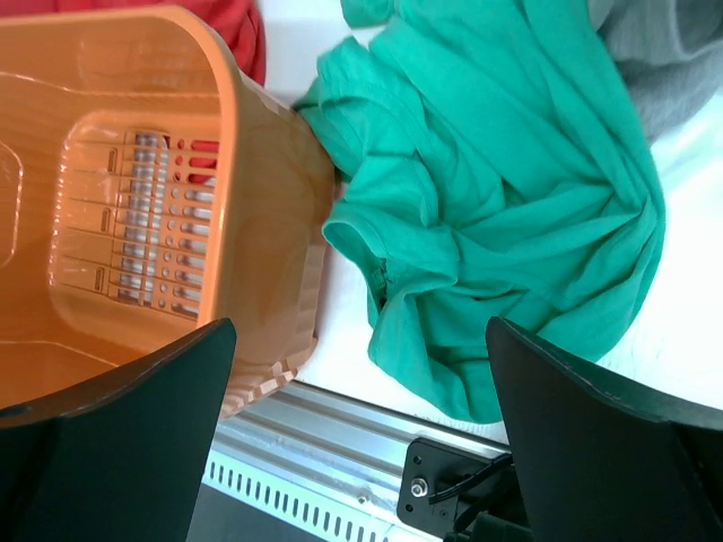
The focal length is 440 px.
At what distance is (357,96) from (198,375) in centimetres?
22.6

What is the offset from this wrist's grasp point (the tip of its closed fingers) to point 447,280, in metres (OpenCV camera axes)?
(0.056, -0.015, 0.135)

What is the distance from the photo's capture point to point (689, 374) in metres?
0.284

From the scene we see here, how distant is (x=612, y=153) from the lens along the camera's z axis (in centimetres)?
24.3

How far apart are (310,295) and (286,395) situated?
0.387 feet

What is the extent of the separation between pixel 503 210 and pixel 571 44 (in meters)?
0.100

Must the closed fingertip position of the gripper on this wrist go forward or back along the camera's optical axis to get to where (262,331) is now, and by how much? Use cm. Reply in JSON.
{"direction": "forward", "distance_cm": 12.8}

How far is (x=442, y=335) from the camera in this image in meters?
0.301

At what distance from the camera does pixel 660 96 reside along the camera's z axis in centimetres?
24.8

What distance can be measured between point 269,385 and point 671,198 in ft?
0.992

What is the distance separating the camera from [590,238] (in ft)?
0.852

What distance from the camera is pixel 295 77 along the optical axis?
39.7cm

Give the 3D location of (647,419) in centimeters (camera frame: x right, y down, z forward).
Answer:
(4.3, 2.2, 6.6)

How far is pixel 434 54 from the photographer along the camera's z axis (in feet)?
0.882

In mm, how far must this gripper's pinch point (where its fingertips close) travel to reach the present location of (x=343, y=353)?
238

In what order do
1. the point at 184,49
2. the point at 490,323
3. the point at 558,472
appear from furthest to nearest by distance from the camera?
1. the point at 184,49
2. the point at 490,323
3. the point at 558,472

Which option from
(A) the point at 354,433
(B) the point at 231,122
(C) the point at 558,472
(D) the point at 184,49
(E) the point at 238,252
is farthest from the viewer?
(A) the point at 354,433

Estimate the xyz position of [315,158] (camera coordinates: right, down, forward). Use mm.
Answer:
(-34, -86, 320)

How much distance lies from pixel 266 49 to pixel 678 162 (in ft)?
1.145

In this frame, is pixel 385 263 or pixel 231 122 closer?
pixel 231 122

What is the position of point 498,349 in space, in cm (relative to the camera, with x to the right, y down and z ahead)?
(4.3, 2.3, 13.9)

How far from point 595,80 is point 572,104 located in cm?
1.6

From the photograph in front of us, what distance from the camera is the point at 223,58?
218 millimetres

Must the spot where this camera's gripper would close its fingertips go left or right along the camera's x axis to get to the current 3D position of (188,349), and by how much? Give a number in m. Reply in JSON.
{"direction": "left", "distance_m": 0.043}

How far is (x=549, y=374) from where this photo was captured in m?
0.101

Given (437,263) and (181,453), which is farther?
(437,263)

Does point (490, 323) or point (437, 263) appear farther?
point (437, 263)
